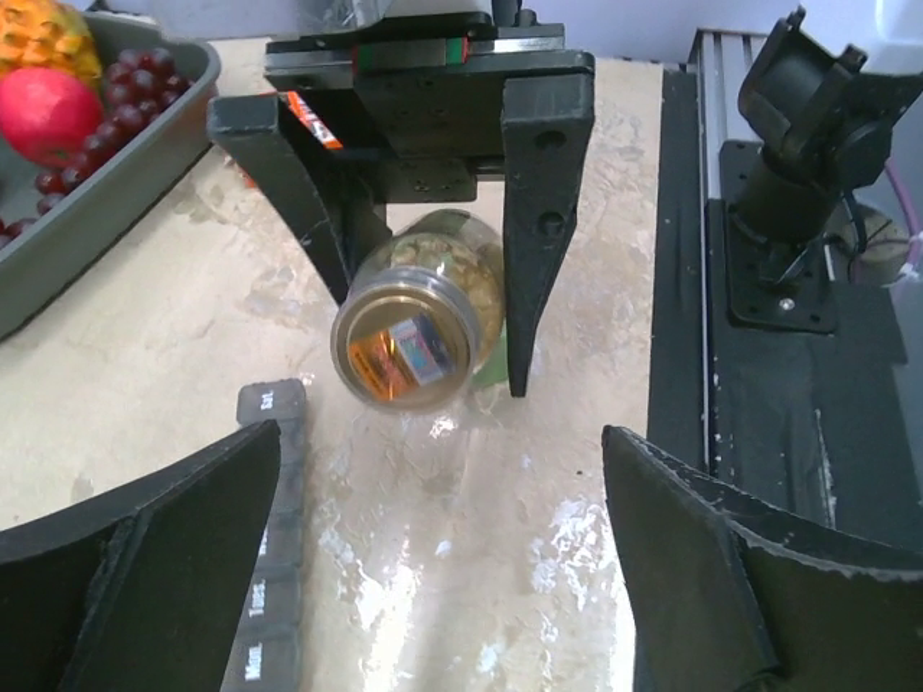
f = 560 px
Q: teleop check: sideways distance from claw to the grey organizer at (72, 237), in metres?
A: 0.279 m left
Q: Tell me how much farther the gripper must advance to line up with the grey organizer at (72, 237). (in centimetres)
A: about 25.1 cm
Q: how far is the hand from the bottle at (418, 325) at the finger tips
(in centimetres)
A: about 3.2 cm
